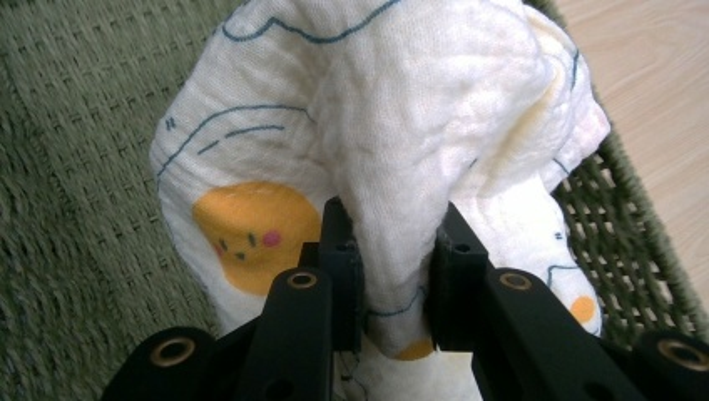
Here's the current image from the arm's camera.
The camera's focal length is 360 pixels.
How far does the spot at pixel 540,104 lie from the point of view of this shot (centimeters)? ~10.0 cm.
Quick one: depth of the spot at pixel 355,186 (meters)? ~0.083 m.
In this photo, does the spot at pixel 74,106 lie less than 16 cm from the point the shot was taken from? No.
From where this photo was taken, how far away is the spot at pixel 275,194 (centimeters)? ~10.1 cm.
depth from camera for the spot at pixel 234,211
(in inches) ~3.8 in.
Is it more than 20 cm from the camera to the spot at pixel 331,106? No.
